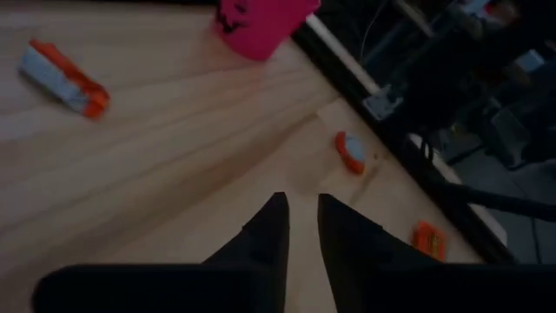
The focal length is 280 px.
How far away from the viewer does the spot at (492, 103) sit?
~244.4 cm
How much is the distance from the spot at (492, 103) to the spot at (117, 263)?
~304.2 cm
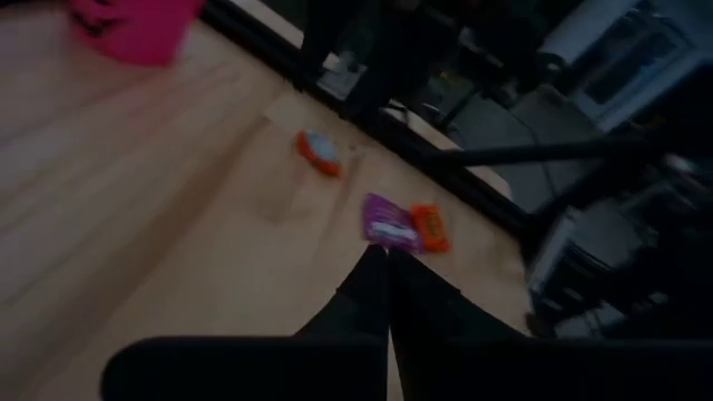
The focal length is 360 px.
How far away from the viewer does the spot at (132, 104) sit?
~36.3 cm
How much is the distance from the spot at (213, 230) to the spot at (134, 52)?
~22.8 cm
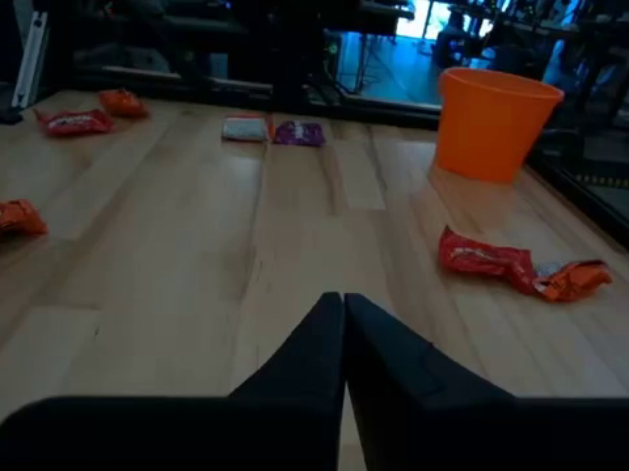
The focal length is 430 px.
How far away from the viewer does the spot at (127, 175) sit?
~44.1 cm
How much is the distance from the spot at (558, 139) to the spot at (250, 306)?
~57.4 cm
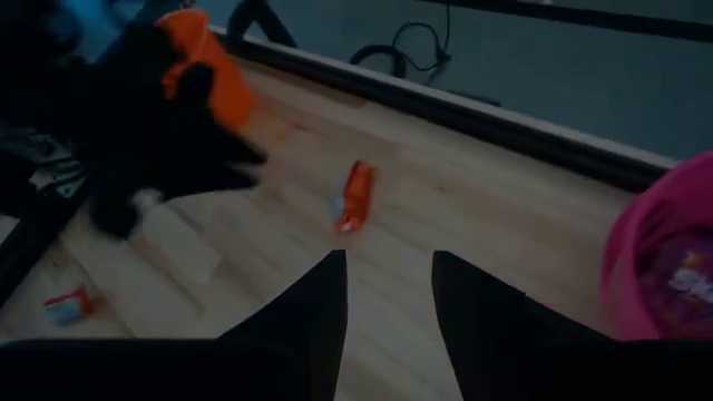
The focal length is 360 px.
How far away from the viewer does the spot at (614, 60) sit?
~124.5 cm
How much is the distance from the spot at (247, 315) to the spot at (653, 31)?
~159.0 cm
